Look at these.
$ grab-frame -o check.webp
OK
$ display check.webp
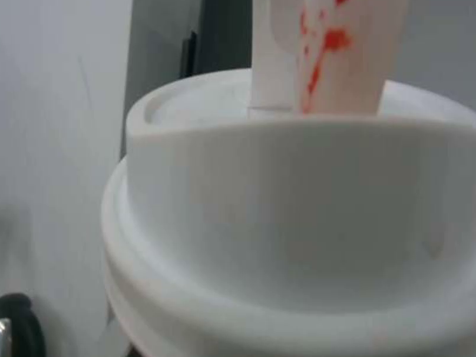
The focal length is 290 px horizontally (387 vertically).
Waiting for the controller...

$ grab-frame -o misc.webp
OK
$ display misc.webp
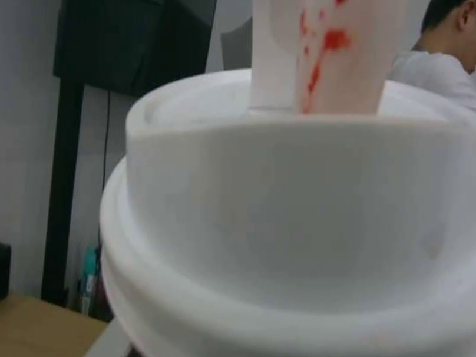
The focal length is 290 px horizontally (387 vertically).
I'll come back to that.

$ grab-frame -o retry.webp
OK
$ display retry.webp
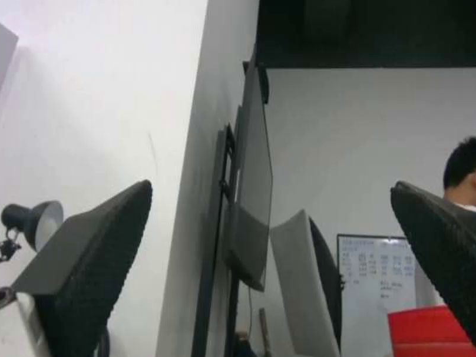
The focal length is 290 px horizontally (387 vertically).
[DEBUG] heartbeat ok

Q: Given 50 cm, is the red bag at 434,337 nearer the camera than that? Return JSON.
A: {"answer": true}
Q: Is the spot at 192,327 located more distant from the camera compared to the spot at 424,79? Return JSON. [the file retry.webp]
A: {"answer": false}
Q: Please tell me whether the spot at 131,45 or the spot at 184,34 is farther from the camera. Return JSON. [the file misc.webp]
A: {"answer": "spot at 184,34"}
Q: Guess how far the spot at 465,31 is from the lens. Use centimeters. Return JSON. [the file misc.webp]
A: {"answer_cm": 79.4}
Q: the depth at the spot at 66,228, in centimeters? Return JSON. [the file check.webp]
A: {"answer_cm": 77.0}
